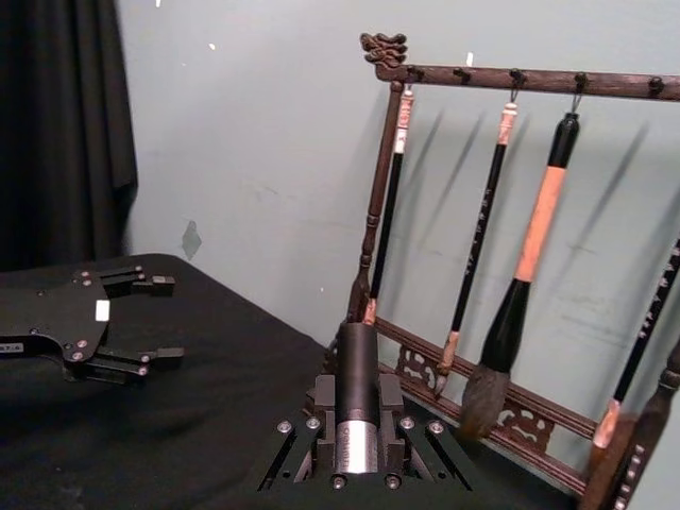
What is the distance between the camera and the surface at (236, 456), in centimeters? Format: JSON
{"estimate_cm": 36.4}
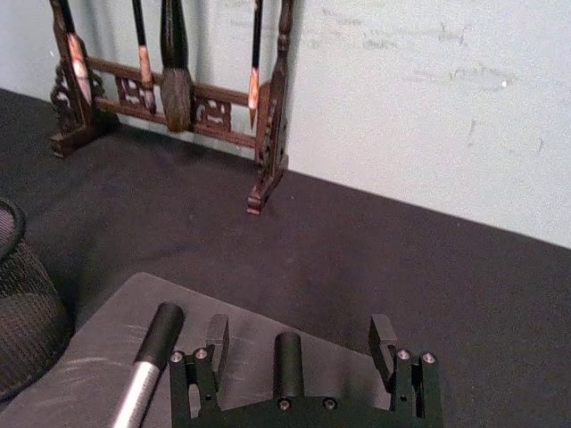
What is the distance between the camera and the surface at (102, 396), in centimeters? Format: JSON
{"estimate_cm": 21.8}
